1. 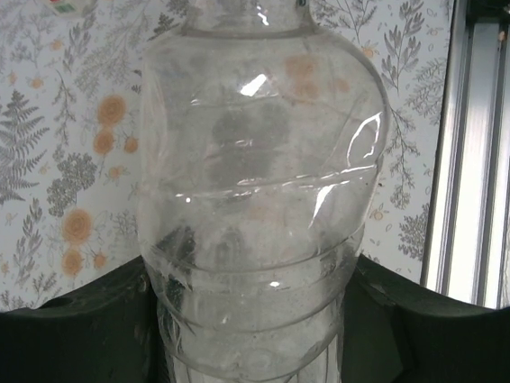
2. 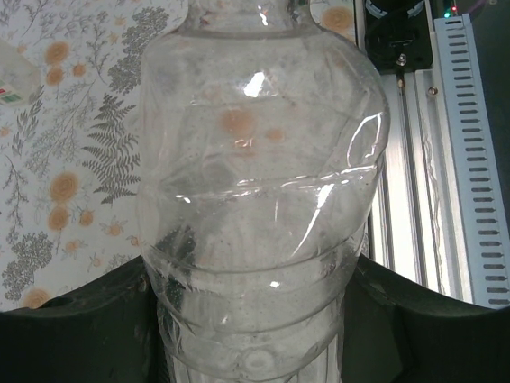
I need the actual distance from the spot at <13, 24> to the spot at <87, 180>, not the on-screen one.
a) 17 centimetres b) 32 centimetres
b
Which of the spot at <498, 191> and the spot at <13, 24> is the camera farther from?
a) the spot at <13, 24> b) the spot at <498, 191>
a
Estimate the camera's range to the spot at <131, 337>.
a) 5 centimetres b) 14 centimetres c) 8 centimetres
c
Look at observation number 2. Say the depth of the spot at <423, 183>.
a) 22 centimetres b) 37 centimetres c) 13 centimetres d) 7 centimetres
b
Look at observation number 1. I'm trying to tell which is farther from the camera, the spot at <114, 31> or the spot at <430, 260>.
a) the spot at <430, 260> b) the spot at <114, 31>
b
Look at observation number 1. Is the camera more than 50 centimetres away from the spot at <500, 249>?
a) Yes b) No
b
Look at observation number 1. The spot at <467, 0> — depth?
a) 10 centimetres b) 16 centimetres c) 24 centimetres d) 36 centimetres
d
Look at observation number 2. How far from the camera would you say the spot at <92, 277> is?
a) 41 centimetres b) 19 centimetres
a
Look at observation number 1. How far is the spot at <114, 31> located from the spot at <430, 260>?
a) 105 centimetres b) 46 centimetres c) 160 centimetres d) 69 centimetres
b
